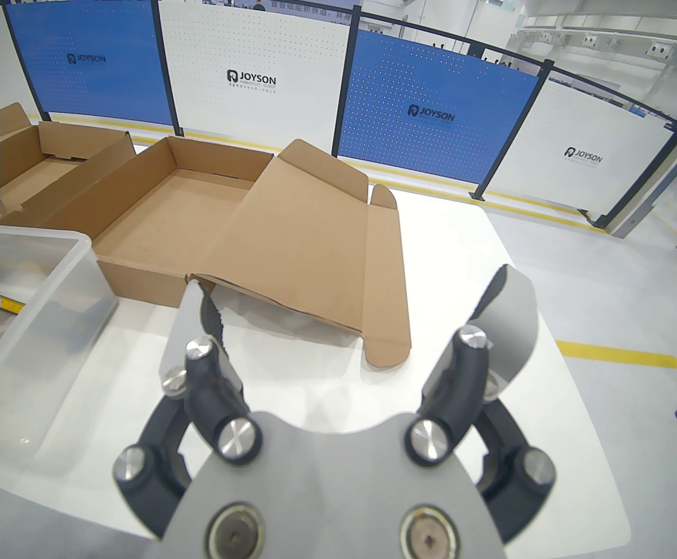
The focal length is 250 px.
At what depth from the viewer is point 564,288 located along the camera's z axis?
5.494 feet

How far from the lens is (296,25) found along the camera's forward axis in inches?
67.76

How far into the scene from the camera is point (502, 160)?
7.328 ft

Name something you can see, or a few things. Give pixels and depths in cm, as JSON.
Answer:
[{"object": "box", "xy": [174, 210], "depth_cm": 42.1}]

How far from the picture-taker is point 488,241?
1.675 ft

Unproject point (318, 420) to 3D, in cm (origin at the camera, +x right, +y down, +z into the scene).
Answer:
(-2.0, 15.0, 25.0)

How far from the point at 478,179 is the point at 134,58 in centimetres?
318.4

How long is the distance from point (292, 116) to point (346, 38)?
2.304 feet

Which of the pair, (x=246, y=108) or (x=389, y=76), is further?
(x=246, y=108)

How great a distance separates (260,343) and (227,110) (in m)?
2.536

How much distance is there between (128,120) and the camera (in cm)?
224.0

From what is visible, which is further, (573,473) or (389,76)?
(389,76)

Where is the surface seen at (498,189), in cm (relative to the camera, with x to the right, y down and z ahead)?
(157.1, -78.9, 243.1)

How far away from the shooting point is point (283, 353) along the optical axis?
11.40 inches

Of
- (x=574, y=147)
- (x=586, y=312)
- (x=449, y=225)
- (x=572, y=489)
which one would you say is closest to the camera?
(x=572, y=489)

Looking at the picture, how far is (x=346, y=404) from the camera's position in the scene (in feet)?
0.866

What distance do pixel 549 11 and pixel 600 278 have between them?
2.604m

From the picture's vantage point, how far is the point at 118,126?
7.323ft
